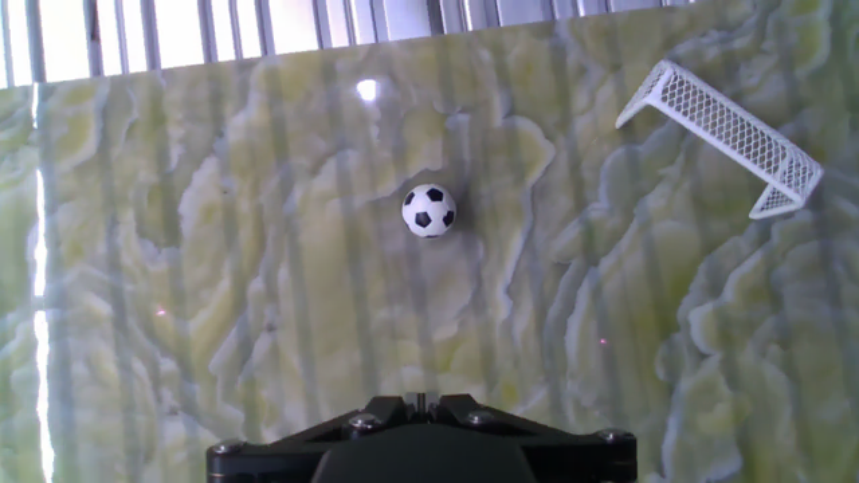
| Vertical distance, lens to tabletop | 41.3 cm. |
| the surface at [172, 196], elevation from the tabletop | 0.0 cm. |
